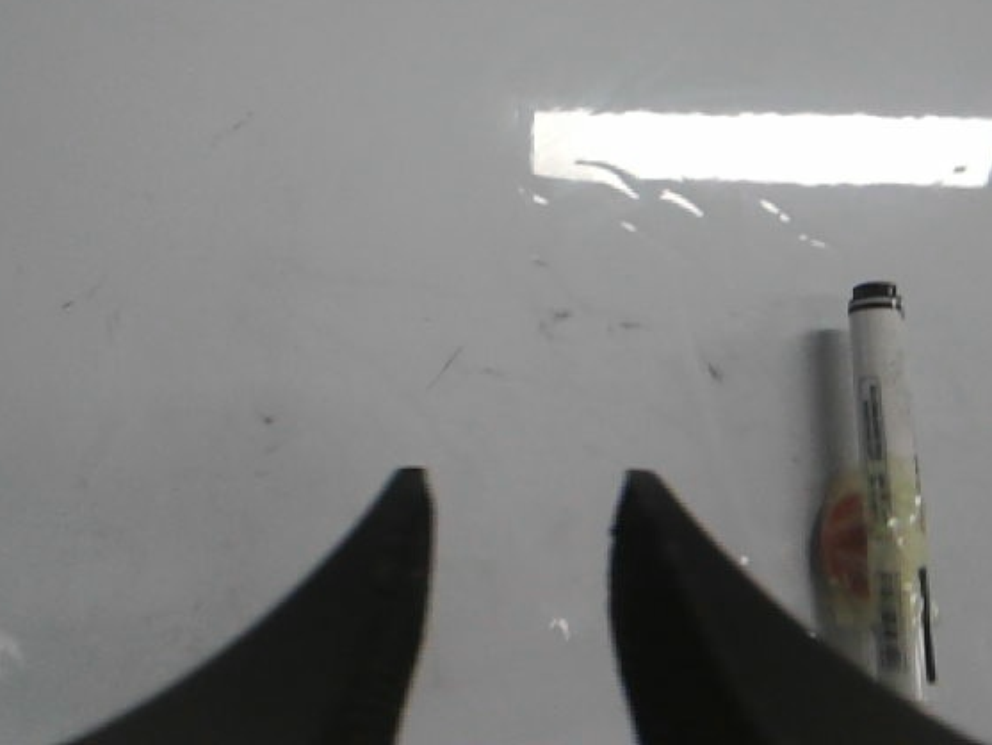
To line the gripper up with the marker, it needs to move 0.103 m to the right.
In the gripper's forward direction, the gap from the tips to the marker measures 0.103 m.
